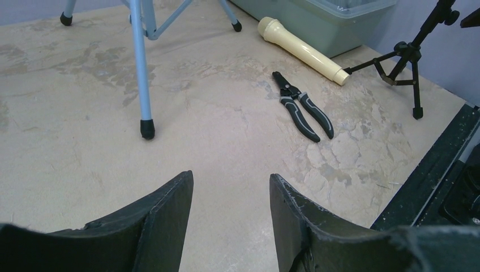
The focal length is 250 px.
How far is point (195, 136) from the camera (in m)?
0.364
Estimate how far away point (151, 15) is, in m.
0.422
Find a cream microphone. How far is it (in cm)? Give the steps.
Location: (272, 30)
Endpoints: (259, 21), (344, 83)
Apparent size = sqrt((344 - 259)^2 + (83 - 21)^2) = 105 px
Physical size: about 23.3 cm
Depth = focal length * physical size / apparent size = 250 * 23.3 / 105 = 55.5 cm
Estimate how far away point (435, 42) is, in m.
0.558
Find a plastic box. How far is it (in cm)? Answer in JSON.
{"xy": [334, 24], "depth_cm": 46.1}
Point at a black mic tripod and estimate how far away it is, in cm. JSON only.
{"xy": [444, 15], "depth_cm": 39.1}
